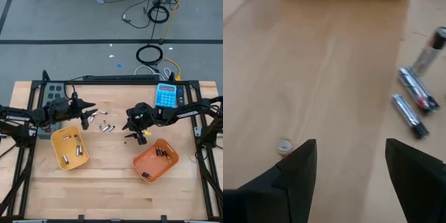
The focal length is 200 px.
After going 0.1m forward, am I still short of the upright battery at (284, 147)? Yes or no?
No.
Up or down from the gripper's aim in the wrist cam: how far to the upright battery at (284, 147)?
Down: 0.024m.
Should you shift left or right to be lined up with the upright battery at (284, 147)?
Left.
